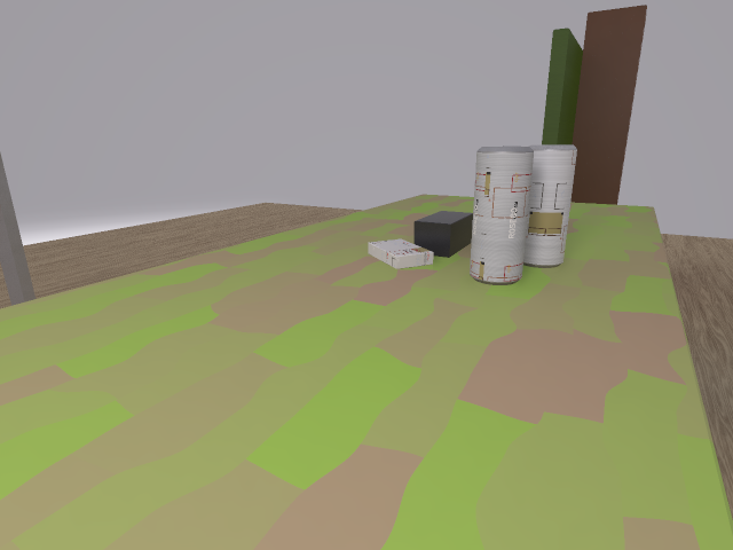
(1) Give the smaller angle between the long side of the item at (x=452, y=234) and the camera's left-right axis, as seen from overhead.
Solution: 60 deg
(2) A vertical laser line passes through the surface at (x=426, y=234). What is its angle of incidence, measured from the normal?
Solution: 90 deg
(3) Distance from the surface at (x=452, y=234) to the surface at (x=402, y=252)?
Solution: 3 inches
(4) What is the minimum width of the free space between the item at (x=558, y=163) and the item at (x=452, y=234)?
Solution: 3 inches
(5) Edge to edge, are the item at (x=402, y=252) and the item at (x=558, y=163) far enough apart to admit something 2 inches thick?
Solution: yes
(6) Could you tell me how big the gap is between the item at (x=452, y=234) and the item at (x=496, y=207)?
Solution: 3 inches
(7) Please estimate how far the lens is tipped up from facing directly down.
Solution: 73 deg
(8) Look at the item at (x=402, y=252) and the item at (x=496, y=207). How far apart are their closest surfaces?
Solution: 2 inches
